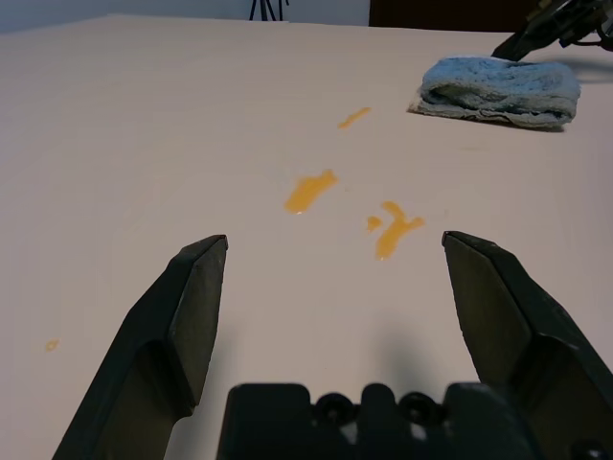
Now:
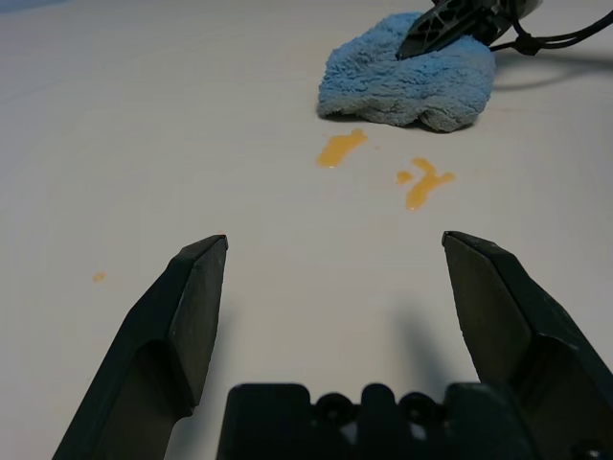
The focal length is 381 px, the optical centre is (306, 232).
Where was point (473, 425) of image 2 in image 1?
on the gripper
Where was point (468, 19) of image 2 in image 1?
moved
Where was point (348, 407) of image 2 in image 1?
on the gripper
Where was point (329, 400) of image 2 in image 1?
on the gripper
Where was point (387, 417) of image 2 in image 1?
on the gripper
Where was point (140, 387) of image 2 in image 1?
on the gripper
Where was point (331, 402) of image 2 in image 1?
on the gripper
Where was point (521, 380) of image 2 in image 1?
on the gripper
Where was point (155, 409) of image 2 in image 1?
on the gripper
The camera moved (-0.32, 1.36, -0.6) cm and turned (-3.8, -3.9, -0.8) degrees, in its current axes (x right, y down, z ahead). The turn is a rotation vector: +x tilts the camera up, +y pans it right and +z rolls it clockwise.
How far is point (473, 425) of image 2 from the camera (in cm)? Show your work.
In image 1: it moves with the camera, so can't triangulate
Depth by eye ≈ 5.9 cm
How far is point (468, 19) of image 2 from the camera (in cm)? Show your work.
In image 1: it moved, so can't triangulate
Depth by eye ≈ 28.1 cm
